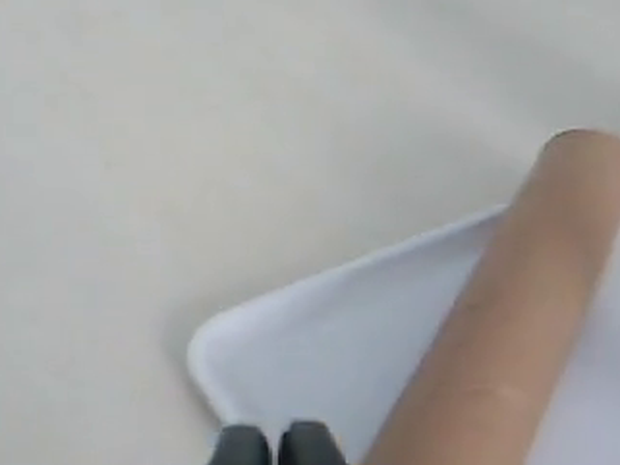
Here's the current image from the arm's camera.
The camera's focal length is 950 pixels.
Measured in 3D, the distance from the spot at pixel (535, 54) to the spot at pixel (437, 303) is 12 in.
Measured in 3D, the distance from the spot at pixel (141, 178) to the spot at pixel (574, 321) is 10 in.
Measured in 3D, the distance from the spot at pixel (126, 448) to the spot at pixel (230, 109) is 11 in.
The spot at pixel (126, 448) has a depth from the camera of 14 in.
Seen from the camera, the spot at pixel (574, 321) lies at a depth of 15 in.
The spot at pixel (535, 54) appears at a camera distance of 27 in.
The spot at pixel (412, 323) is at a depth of 17 in.
